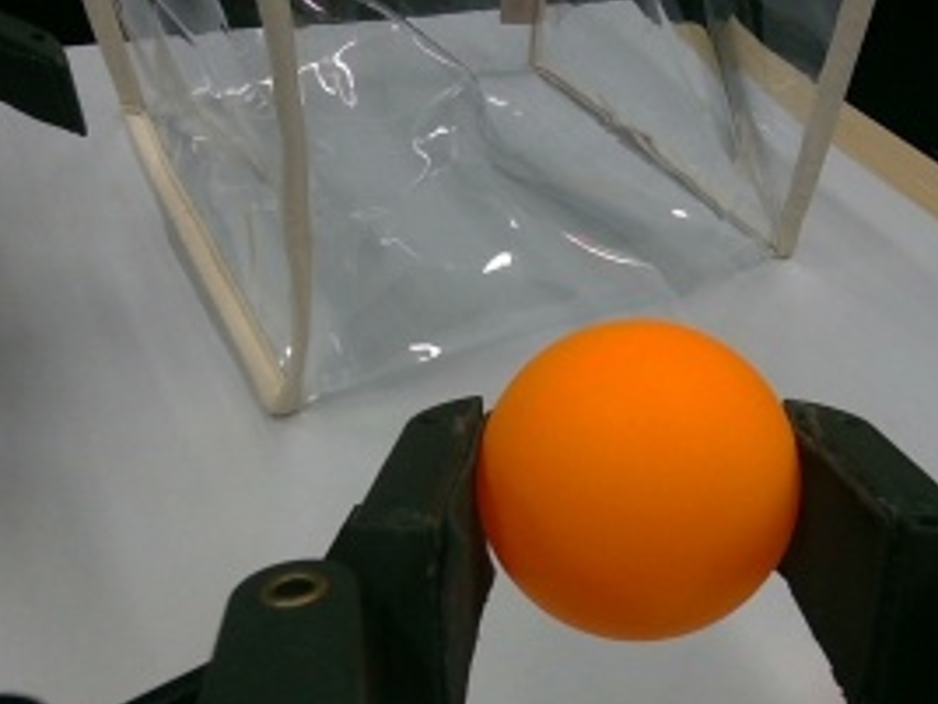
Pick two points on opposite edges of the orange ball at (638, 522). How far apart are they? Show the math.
Real size ≈ 3.5 cm
Opposite edges: (638, 323), (638, 639)
Apparent size = 639 - 323 = 316 px
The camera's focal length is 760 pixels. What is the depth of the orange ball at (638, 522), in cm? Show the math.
Distance = focal length × real size / apparent size = 760 × 3.5 / 316 = 8.4 cm
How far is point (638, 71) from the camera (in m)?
0.451
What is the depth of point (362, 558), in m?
0.070
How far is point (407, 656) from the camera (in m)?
0.071
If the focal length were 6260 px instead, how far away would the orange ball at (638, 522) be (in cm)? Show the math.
Distance = focal length × real size / apparent size = 6260 × 3.5 / 316 = 69.3 cm
